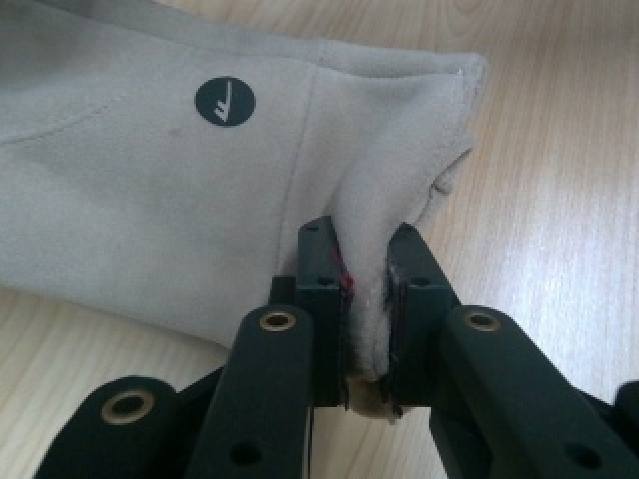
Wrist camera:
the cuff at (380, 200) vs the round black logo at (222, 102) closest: the cuff
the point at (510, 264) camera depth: 15 cm
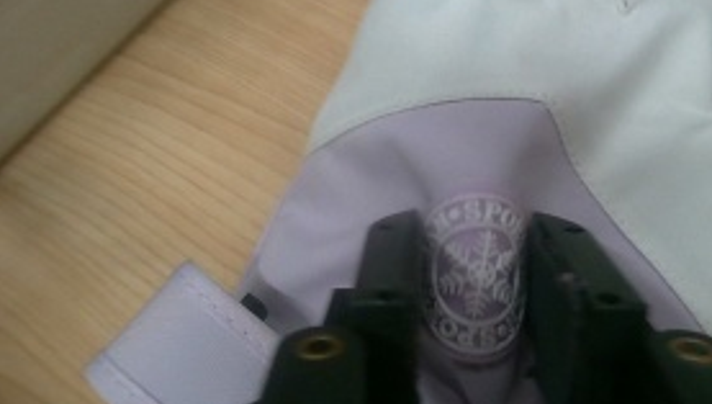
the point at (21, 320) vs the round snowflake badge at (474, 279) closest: the round snowflake badge at (474, 279)
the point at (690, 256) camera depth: 12 cm
